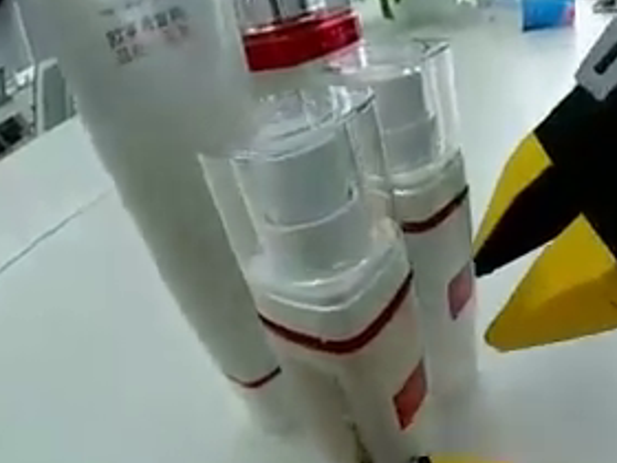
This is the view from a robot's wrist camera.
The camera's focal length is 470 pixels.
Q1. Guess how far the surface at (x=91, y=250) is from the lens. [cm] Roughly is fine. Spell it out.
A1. thirty-four centimetres

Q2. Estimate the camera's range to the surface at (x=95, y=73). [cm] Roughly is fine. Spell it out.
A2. nine centimetres

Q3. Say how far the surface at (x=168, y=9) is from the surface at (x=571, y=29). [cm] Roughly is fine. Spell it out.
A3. seventy-four centimetres

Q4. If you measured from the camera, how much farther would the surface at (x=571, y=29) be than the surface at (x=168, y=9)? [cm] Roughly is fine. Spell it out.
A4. fifty-two centimetres

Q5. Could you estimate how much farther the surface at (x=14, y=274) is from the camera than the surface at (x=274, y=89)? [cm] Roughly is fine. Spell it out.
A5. twenty-two centimetres

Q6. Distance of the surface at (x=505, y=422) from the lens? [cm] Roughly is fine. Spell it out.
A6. fourteen centimetres

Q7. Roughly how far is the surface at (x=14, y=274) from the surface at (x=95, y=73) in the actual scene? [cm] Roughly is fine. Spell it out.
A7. thirty-four centimetres

